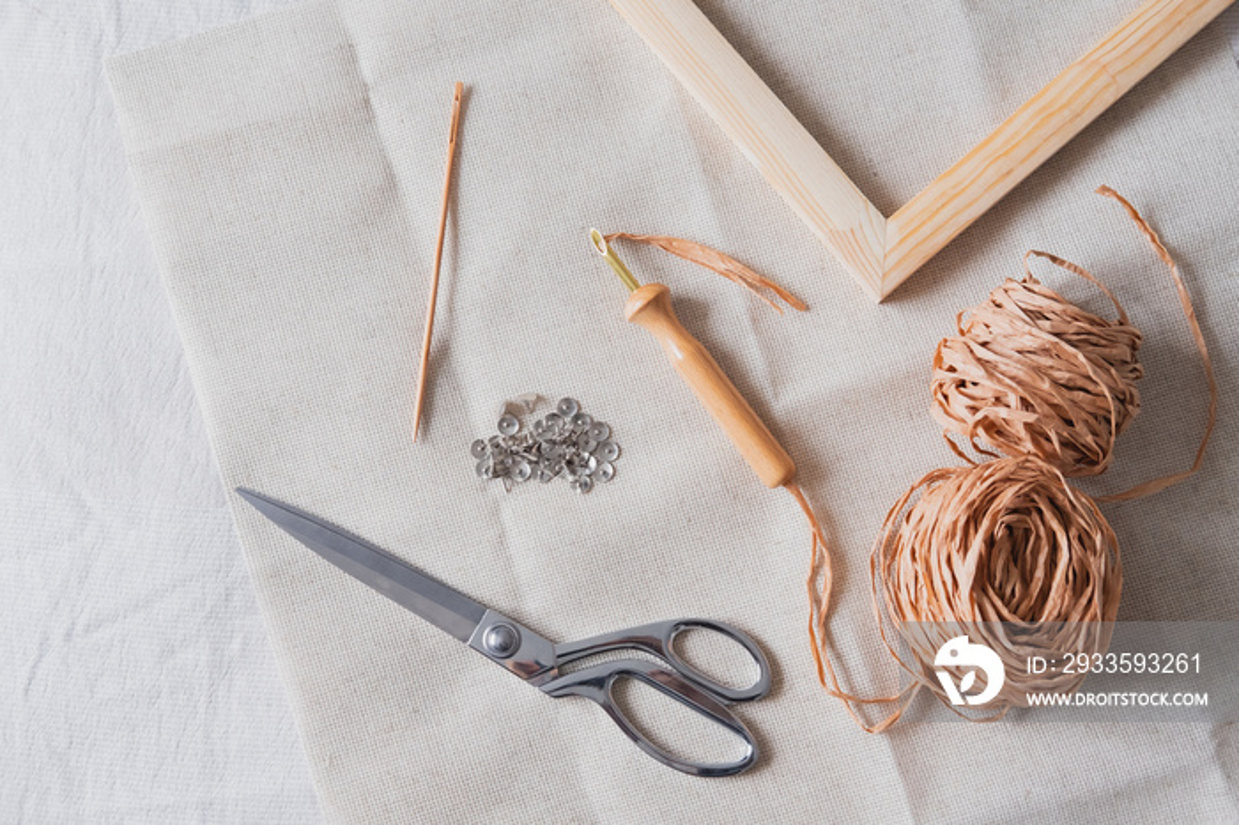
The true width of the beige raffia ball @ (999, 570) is 9.7 centimeters.
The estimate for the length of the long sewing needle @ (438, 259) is 15.6 centimeters.
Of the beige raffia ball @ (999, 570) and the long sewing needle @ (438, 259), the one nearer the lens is the beige raffia ball.
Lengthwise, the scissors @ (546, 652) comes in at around 24.4 centimeters.
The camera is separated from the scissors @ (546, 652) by 57.8 centimeters.
